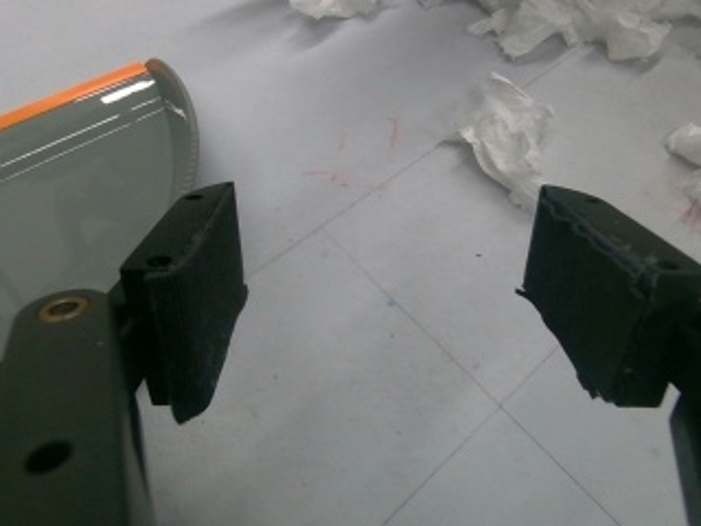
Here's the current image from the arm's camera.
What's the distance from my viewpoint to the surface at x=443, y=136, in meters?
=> 0.213 m
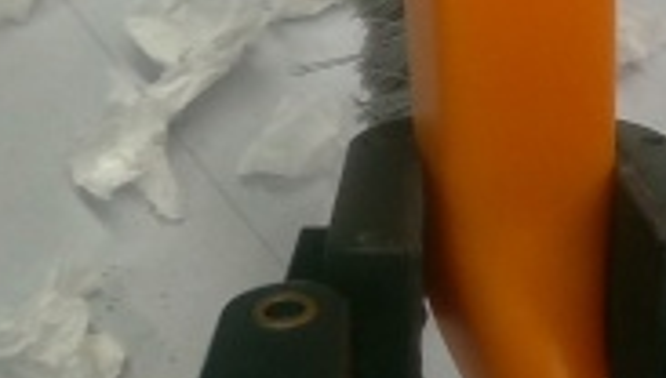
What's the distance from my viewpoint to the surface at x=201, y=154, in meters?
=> 0.245 m
